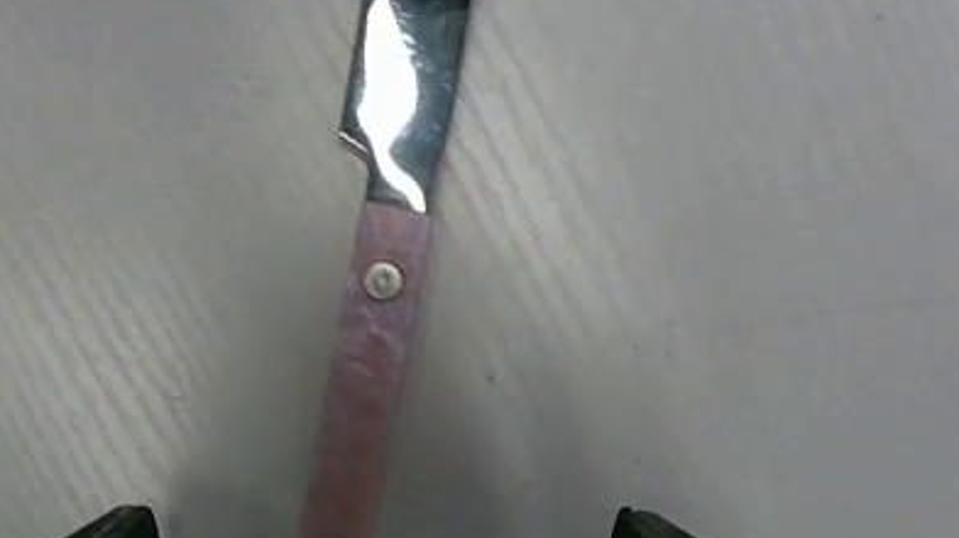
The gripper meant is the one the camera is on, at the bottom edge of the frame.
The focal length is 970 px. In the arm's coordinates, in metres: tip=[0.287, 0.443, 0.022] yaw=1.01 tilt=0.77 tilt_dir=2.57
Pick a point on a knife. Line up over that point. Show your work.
Knife: pixel (417, 3)
Where the gripper would land: (378, 513)
Error right in the picture ≈ 0.007 m
Error up in the picture ≈ 0.081 m
Picture right, in the arm's axes = (cos(yaw), sin(yaw)) = (cos(1.01), sin(1.01)) = (0.532, 0.847)
Picture up, in the arm's axes = (-sin(yaw), cos(yaw)) = (-0.847, 0.532)
Move = error right × picture right + error up × picture up = 0.007 × (0.532, 0.847) + 0.081 × (-0.847, 0.532) = (-0.065, 0.049) m
Goal = tip + move = (0.287, 0.443) + (-0.065, 0.049) = (0.222, 0.492) m
Length of the move = √((-0.065)² + 0.049²) = 0.081 m
Lined up to begin with (within 0.02 m)? 0.081 ≥ 0.02, so no
